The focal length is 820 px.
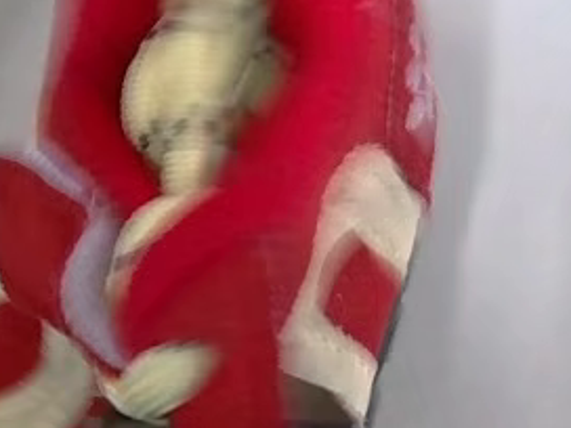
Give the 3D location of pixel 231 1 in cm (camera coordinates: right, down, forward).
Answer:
(-0.7, -2.5, 10.2)

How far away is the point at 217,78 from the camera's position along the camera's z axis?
3.89 inches

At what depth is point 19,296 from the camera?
0.344 ft

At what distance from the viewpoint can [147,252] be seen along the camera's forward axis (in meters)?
0.09

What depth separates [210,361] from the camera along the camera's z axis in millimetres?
79

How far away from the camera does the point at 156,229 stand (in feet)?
0.29

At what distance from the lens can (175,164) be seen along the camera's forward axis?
0.09 meters

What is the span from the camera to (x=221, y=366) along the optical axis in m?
0.08

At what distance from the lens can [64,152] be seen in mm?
100

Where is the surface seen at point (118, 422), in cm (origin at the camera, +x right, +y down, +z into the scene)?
(-1.7, 2.2, 8.2)

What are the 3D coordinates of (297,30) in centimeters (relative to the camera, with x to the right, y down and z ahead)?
(0.1, -2.2, 10.4)

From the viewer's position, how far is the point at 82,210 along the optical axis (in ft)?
0.32
